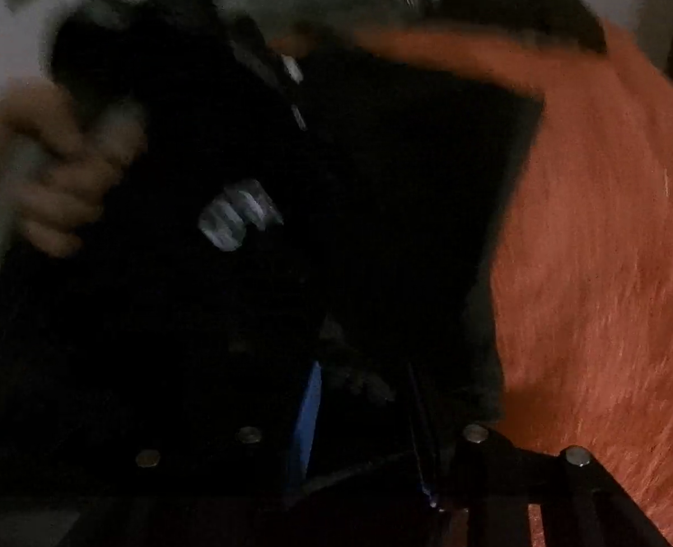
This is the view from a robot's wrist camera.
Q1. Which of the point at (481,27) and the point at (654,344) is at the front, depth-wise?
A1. The point at (654,344).

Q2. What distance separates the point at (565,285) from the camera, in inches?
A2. 5.7 inches.

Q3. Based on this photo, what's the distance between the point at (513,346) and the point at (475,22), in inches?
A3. 15.1 inches.

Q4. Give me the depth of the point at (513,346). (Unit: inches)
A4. 5.5 inches.

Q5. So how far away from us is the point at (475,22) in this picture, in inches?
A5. 12.0 inches.

